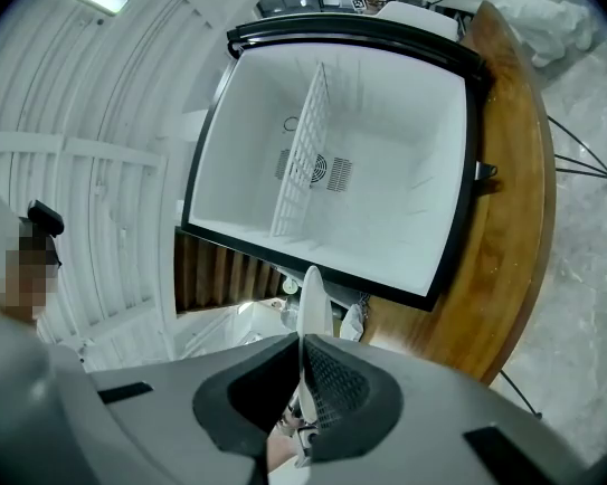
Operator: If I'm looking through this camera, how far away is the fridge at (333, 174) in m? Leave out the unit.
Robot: 0.49
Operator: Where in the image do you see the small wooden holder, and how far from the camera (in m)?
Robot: no small wooden holder in this image
